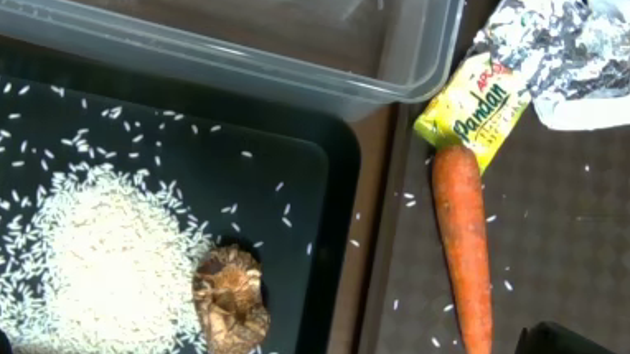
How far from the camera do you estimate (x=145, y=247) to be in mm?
317

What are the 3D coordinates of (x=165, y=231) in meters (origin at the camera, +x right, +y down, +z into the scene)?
(-0.091, 0.033, 0.320)

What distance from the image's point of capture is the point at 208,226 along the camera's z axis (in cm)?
32.5

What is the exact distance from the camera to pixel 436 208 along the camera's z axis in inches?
13.81

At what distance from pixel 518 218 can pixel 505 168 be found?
33 millimetres

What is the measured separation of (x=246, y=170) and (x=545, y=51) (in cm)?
20.4

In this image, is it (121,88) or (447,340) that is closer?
(121,88)

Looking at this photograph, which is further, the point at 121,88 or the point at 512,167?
the point at 512,167

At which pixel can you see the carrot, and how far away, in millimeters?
(467, 254), 330 millimeters

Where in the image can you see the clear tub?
(398, 32)

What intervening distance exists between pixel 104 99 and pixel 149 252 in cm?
10.0

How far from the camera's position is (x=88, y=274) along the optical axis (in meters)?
0.308

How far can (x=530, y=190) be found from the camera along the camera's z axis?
0.366 metres

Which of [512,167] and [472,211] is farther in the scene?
[512,167]

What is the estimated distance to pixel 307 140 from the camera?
1.122ft

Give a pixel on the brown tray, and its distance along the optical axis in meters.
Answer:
(629,246), 0.374 meters

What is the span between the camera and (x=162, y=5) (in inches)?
13.32

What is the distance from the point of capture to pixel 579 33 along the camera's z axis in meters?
0.343

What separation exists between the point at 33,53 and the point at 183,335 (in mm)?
190

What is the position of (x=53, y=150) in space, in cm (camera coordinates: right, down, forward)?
(-16.0, -1.6, 31.4)
